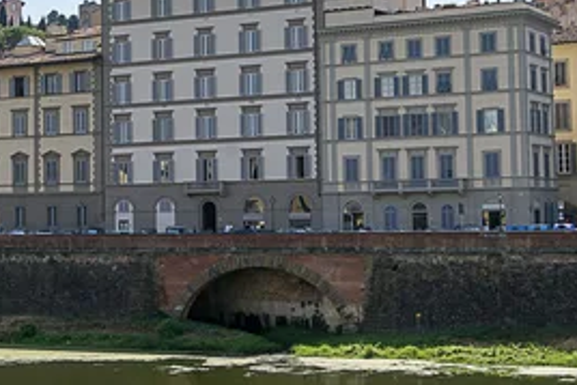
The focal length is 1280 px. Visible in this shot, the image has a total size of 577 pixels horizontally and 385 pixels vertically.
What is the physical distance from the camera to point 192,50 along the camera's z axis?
65124 millimetres

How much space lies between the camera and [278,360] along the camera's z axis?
47.8 meters

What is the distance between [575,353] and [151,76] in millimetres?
29352

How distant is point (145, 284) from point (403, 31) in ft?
56.5

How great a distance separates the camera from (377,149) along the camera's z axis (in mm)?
61038

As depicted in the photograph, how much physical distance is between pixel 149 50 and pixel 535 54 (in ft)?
64.5

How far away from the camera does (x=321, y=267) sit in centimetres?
5215

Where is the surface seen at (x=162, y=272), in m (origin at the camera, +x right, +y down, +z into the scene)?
(-5.40, 3.41, 54.82)

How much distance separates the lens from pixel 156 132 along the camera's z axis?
65878 millimetres

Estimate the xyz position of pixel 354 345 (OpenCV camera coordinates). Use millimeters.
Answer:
(2470, 5784, 49087)

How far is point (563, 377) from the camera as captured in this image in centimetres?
4212

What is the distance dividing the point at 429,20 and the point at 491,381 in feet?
74.3

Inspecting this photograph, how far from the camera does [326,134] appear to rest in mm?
62170

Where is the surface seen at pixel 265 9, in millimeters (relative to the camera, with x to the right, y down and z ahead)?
(-1121, -9115, 63460)

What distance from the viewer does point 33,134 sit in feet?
226

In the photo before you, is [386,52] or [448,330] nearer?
[448,330]

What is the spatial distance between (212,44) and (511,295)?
23.1 m

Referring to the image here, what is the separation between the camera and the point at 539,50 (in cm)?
6039

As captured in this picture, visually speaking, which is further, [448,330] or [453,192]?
[453,192]

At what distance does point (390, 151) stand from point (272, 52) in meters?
7.89

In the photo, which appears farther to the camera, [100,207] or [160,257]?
[100,207]
